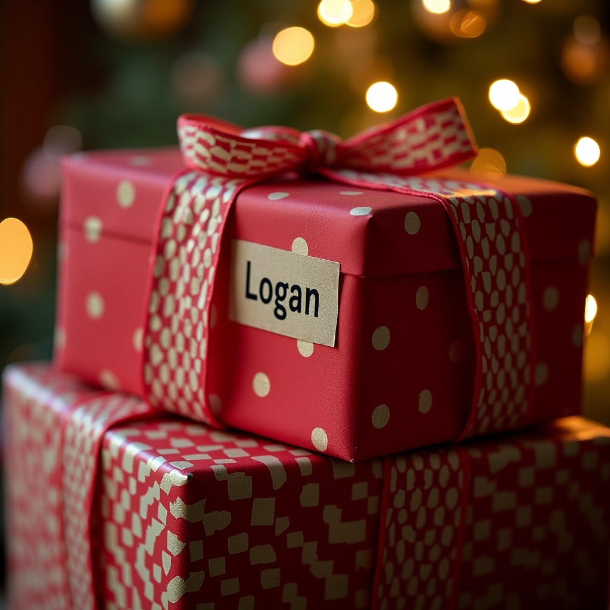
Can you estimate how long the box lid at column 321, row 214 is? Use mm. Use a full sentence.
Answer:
The estimated length of the box lid at column 321, row 214 is 247mm.
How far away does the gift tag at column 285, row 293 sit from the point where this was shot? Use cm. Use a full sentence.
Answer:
From the viewpoint of this photo, the gift tag at column 285, row 293 is 61.9cm away.
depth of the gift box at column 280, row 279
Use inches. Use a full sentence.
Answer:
The z-distance from the camera to the gift box at column 280, row 279 is 24.4in.
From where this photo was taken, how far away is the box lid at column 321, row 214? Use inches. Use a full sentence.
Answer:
Along the camera's viewing axis, the box lid at column 321, row 214 is 23.7in out.
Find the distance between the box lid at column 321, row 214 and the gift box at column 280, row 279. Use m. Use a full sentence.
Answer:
The distance of the box lid at column 321, row 214 from the gift box at column 280, row 279 is about 0.038m.
